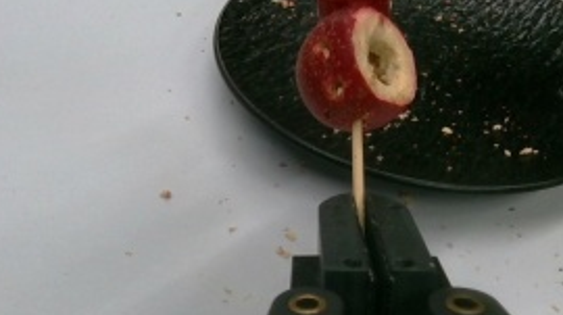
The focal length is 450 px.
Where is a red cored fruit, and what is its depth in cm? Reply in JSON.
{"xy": [353, 69], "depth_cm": 8.5}
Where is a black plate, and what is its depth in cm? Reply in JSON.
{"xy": [520, 122], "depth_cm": 20.9}
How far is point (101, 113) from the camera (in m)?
0.210
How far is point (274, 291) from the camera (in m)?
0.157
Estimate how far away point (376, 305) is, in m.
0.081
